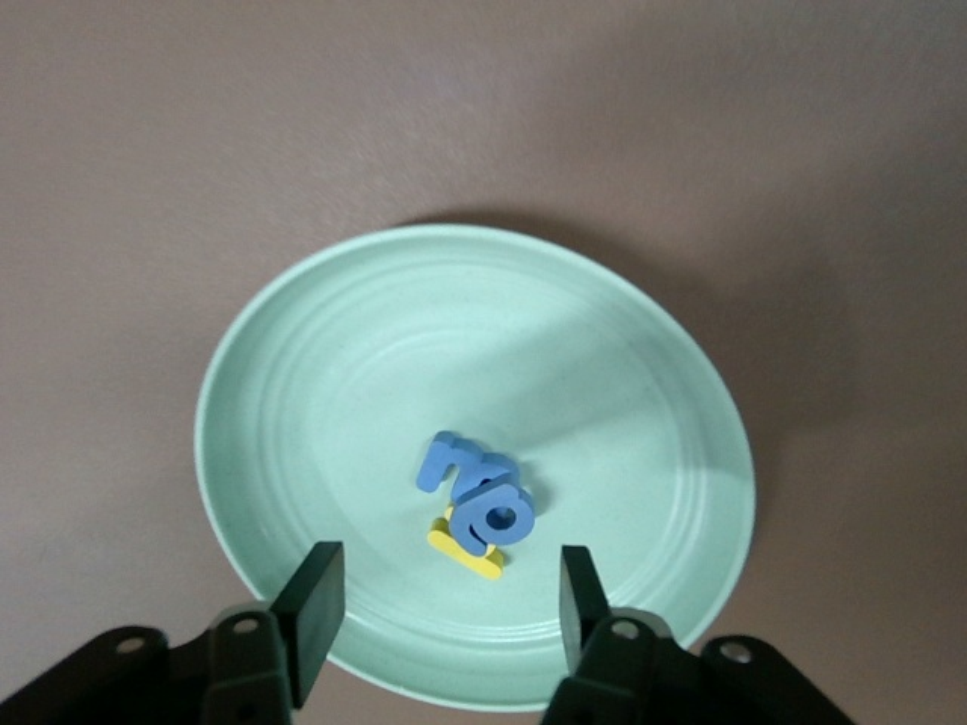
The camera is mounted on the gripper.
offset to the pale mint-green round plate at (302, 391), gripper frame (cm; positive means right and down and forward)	[-6, -5, +7]
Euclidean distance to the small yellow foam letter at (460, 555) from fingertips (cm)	7
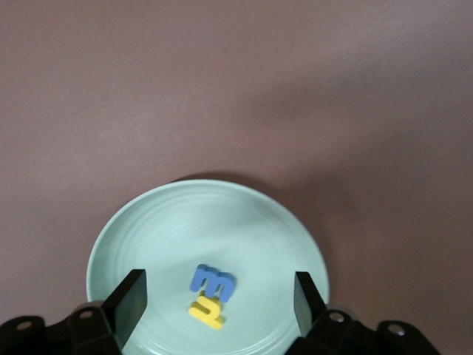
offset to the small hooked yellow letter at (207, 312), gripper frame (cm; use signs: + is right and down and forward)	[-2, +6, +9]
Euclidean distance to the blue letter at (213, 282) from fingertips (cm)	9
